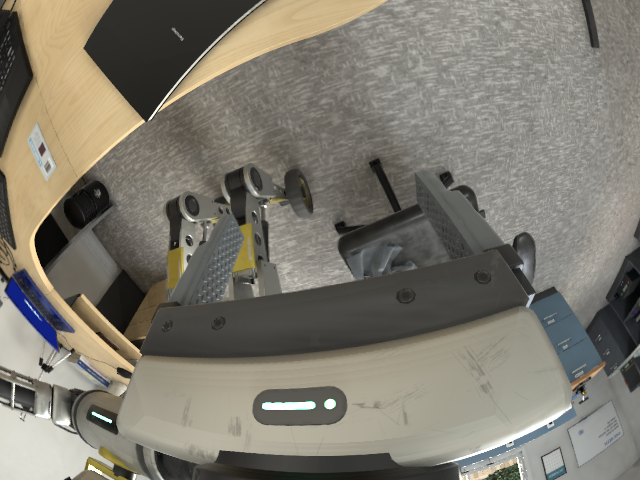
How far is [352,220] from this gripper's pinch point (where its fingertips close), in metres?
1.120

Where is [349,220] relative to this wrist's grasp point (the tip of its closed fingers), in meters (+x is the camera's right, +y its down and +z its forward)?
(0.142, -0.075, 1.106)

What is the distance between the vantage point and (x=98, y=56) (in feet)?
0.701

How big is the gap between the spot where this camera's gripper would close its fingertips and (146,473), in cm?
37.6

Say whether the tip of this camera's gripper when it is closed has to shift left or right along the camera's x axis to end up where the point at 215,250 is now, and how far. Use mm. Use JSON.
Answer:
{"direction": "left", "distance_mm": 56}

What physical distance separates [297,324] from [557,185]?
1780mm

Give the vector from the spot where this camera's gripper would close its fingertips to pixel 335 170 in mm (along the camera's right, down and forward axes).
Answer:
(66, -287, 961)

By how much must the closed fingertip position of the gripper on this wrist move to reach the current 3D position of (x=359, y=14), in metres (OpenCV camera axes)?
(0.046, -0.255, 0.077)

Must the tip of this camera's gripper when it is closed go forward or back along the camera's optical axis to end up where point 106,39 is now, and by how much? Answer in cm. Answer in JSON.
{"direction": "forward", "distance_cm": 5.0}

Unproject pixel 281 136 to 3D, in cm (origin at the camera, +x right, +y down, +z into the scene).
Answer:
(-16.3, -43.8, 102.7)

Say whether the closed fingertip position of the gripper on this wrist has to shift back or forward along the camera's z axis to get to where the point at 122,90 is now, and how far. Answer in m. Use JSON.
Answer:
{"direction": "forward", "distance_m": 0.102}

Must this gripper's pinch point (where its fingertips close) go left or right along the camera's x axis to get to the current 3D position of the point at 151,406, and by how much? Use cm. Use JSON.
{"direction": "left", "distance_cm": 4.5}

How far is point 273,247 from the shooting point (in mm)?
1362

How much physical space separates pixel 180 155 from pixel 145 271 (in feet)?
3.102

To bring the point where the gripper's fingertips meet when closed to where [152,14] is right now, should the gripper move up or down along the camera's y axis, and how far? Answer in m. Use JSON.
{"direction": "up", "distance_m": 0.277}

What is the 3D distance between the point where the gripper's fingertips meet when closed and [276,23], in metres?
0.261

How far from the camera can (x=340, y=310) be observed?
60 mm

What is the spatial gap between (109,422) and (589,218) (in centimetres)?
252.6

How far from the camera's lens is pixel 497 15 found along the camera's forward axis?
62.6cm

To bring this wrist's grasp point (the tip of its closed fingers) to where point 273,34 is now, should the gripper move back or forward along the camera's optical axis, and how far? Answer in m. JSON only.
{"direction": "forward", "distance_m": 0.090}
